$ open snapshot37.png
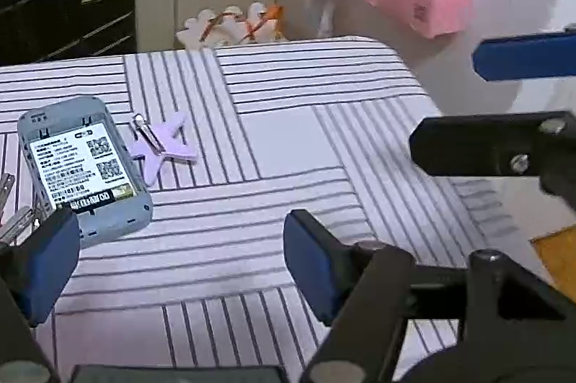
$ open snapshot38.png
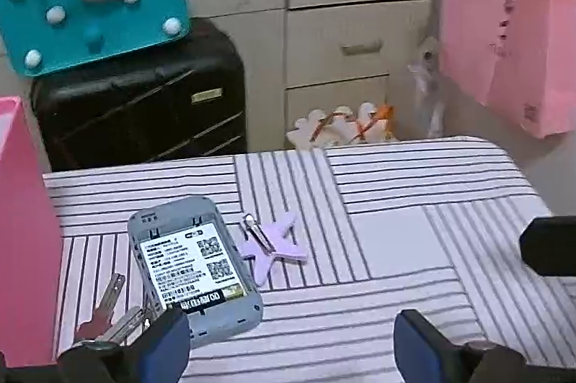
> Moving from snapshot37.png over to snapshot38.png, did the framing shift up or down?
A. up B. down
A. up
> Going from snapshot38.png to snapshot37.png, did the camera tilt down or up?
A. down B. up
A. down
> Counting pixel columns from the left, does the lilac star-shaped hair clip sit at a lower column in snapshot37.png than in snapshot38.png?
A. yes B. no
A. yes
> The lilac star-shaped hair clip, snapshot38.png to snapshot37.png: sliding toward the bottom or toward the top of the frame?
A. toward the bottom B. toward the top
B. toward the top
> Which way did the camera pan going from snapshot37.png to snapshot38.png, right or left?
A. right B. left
B. left
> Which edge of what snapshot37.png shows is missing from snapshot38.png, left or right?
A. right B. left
A. right
